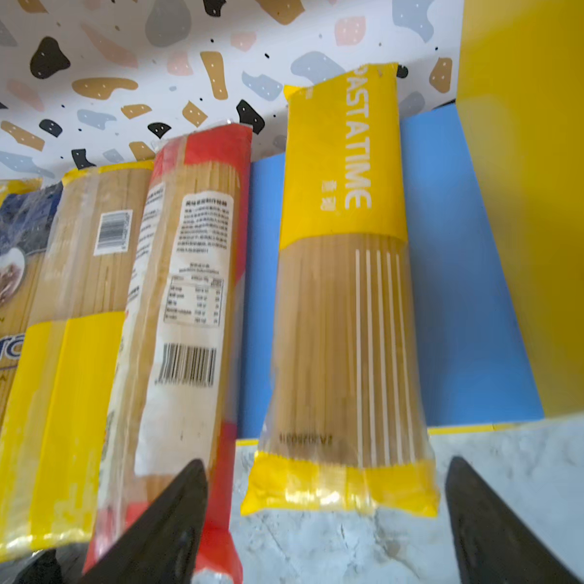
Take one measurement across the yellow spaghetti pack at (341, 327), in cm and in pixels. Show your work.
Physical span: about 25.8 cm
Opposite edges: (340, 509), (344, 74)
Apparent span = sqrt((344 - 340)^2 + (509 - 74)^2) = 435 px
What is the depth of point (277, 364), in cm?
16.7
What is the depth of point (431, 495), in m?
0.139
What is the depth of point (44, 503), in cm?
17.6
